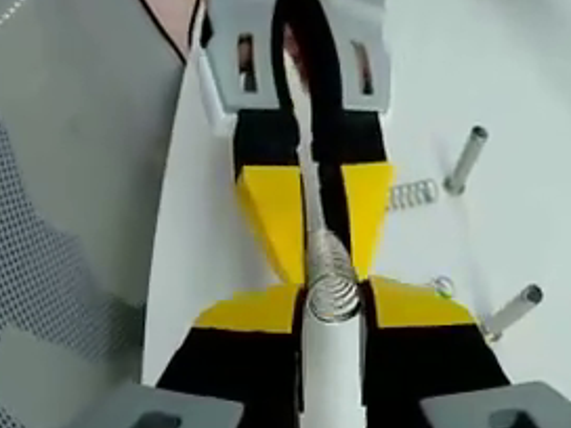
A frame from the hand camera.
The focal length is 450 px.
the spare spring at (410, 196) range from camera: 30.0 cm
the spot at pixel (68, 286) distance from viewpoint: 23.9 cm
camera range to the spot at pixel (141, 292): 29.5 cm
